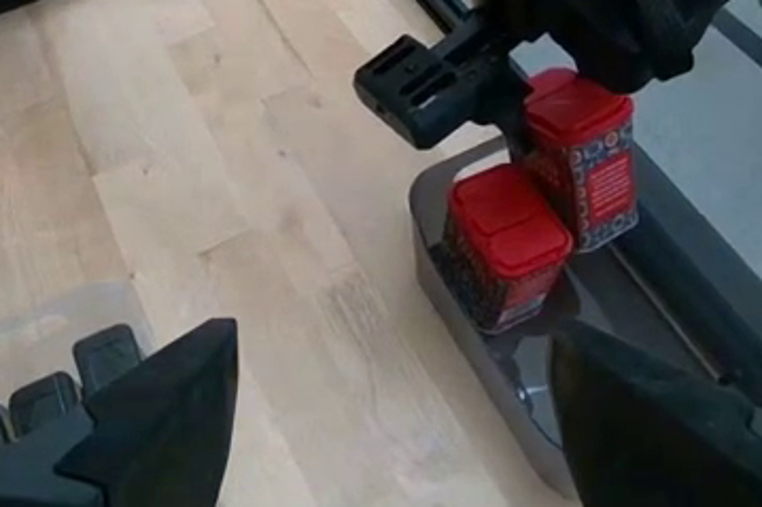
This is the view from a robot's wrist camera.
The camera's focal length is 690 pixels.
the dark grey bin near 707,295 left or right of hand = Right
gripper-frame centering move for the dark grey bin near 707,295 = Right 207 mm and down 123 mm
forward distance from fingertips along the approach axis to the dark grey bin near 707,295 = 262 mm
